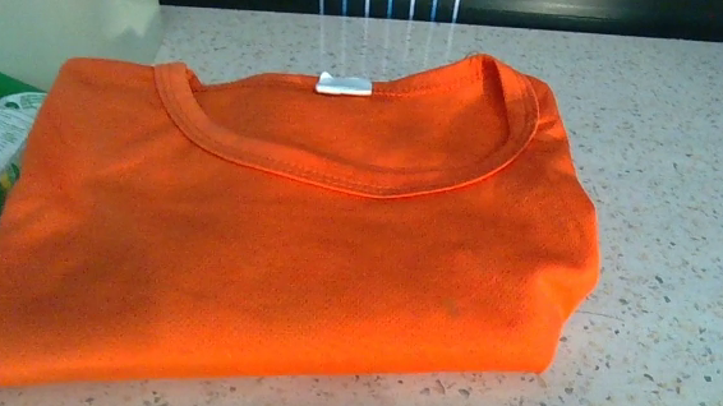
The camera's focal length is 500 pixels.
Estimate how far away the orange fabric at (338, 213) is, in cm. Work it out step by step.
Actual span: about 23.0 cm
Endpoints: (0, 223), (592, 207)
Span in the image = sqrt((592 - 0)^2 + (223 - 207)^2) = 592 px
Depth = focal length * actual span / span in the image = 500 * 23.0 / 592 = 19.4 cm
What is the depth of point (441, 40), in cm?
37.5
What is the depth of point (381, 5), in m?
0.400
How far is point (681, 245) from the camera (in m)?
0.252
